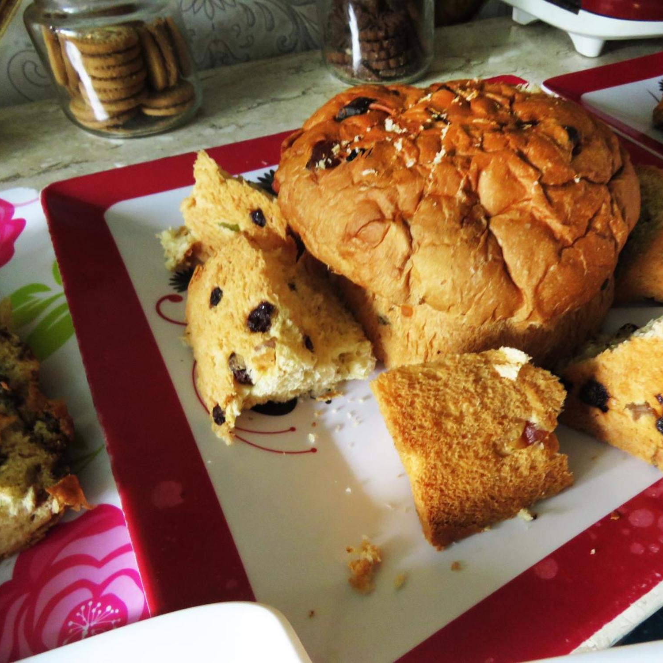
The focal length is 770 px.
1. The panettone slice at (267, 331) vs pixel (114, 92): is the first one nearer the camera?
Yes.
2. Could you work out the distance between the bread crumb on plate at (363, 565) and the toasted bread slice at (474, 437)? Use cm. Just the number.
6.2
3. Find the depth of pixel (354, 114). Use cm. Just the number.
32.4
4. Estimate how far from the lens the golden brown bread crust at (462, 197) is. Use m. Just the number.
0.292
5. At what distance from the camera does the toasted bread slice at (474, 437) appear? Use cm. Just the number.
29.2
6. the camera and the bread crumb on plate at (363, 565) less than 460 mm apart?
Yes.
